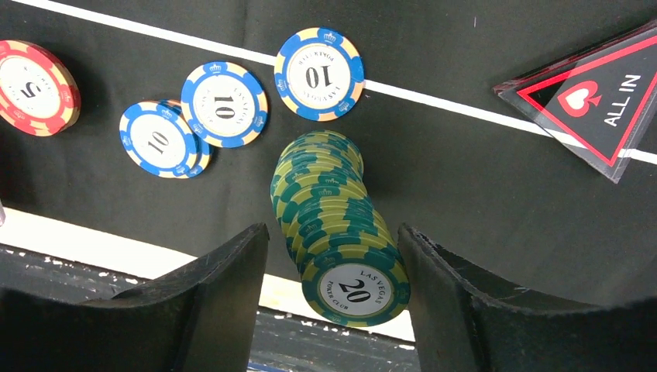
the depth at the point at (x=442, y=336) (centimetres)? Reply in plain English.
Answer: Depth: 8.8 cm.
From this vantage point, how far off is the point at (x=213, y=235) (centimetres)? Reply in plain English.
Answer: The camera is 20.5 cm from the point at (x=213, y=235).
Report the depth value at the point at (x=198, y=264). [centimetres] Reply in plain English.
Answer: Its depth is about 9.7 cm.
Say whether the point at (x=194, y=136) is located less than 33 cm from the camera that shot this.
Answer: yep
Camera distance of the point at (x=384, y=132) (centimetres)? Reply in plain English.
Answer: Somewhere near 15.9 cm.
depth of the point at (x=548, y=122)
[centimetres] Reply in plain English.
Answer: Its depth is about 14.1 cm.
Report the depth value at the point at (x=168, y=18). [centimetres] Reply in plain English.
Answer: It's 14.6 cm away.
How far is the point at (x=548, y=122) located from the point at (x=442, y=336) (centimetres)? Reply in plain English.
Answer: That's roughly 10.6 cm.
